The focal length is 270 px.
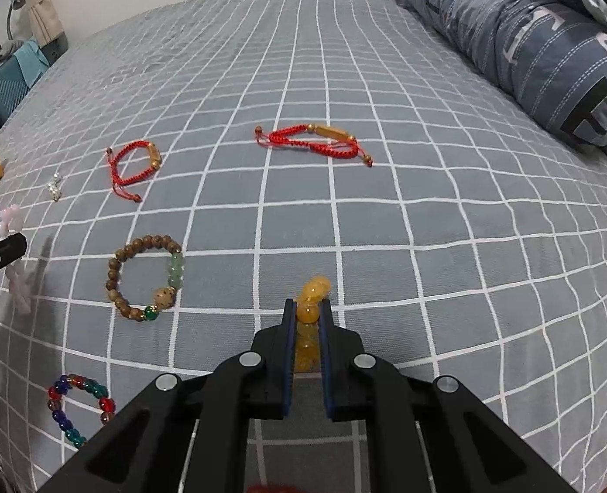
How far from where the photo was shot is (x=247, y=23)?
48.6 centimetres

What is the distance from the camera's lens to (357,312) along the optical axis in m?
0.144

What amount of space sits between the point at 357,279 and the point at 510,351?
11.4 cm

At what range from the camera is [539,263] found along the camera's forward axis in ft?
0.486

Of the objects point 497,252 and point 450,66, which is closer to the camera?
point 497,252

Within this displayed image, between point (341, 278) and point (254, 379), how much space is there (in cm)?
9.5

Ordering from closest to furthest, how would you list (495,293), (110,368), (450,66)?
(110,368) → (495,293) → (450,66)

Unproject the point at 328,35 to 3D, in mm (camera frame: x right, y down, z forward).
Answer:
(49, -437, 428)

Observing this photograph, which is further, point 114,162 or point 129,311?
point 114,162

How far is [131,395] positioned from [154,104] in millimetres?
336

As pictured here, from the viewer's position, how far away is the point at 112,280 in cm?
14.5

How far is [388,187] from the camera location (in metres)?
0.187

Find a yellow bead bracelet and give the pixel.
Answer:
(313, 296)

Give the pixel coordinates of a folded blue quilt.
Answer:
[543,46]

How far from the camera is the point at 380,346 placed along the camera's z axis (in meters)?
0.133

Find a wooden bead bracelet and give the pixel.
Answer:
(144, 279)

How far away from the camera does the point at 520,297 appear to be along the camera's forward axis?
0.138 meters

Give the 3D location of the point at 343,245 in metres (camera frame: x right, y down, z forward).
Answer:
(0.024, 0.000, 0.164)

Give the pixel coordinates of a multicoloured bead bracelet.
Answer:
(78,408)

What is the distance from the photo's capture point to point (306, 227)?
17.0 centimetres

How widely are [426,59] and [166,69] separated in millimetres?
485
